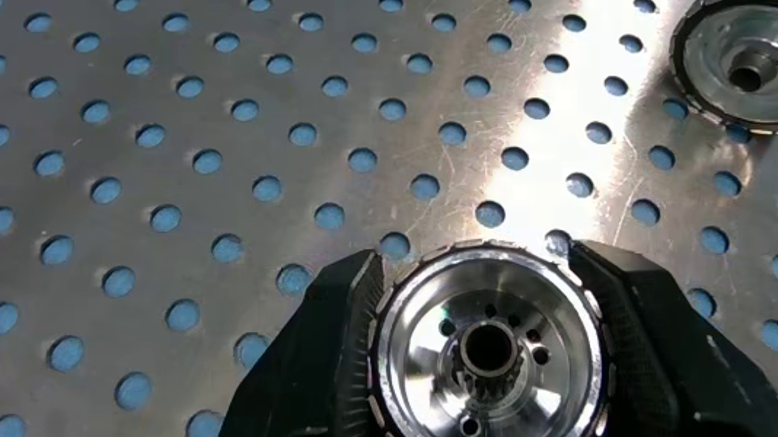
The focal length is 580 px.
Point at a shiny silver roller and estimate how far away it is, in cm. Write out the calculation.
Location: (490, 364)
Edge pixels: (373, 369), (609, 369)
Apparent size = 609 - 373 = 236 px
True size ≈ 3.7 cm
Depth = focal length × true size / apparent size = 580 × 3.7 / 236 = 9.1 cm
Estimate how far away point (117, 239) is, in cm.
12.0
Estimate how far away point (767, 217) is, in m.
0.130
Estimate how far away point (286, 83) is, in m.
0.141
